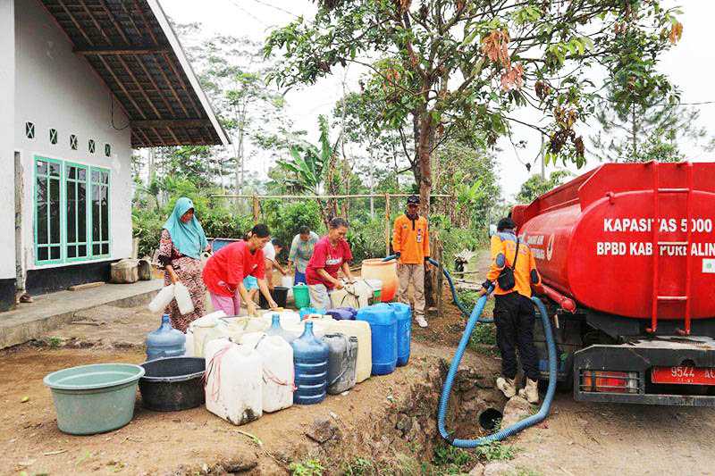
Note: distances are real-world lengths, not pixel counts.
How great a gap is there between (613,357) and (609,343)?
0.69 meters

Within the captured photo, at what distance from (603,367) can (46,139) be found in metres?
8.85

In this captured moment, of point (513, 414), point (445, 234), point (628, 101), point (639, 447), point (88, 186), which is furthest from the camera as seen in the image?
point (445, 234)

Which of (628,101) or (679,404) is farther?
(628,101)

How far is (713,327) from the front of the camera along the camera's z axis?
4.92m

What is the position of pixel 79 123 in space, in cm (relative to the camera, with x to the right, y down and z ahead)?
(-509, -209, 948)

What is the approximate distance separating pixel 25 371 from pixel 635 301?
20.4 feet

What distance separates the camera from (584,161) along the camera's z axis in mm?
7805

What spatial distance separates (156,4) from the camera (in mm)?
7961

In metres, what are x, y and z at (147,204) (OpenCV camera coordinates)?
(-10.30, -1.67, 25.50)

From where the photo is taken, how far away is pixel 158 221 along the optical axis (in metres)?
17.9

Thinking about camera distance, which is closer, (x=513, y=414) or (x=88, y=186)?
(x=513, y=414)

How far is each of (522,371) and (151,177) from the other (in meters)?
28.5

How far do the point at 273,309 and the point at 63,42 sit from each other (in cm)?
684

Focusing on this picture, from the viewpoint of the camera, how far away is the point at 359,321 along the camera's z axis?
213 inches

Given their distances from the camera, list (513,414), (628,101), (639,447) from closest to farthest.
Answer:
(639,447) → (513,414) → (628,101)

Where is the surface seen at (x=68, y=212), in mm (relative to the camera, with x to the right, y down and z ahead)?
(-5073, -455, 9102)

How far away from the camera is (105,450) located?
11.1 ft

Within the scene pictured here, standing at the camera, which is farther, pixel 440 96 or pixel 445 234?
pixel 445 234

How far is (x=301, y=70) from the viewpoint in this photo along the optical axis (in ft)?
25.3

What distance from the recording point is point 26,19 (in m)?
8.16

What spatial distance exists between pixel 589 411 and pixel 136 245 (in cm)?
1058

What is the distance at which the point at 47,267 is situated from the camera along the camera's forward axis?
857cm
